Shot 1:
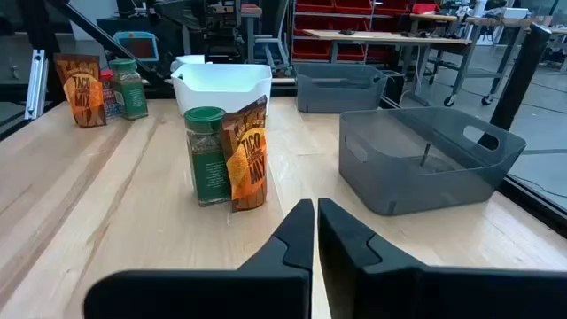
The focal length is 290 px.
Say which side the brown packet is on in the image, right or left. left
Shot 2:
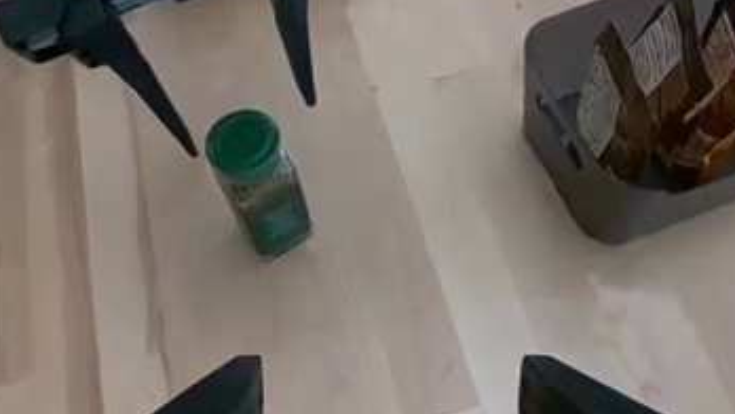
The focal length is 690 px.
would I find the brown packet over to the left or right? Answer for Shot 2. right
